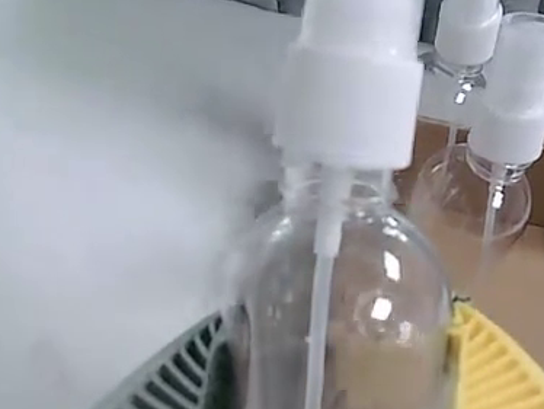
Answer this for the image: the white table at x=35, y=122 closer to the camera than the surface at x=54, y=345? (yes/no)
no
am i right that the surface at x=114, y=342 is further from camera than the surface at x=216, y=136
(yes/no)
no
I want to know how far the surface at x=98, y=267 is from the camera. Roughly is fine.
~29 cm
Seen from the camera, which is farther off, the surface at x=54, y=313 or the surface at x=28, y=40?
the surface at x=28, y=40
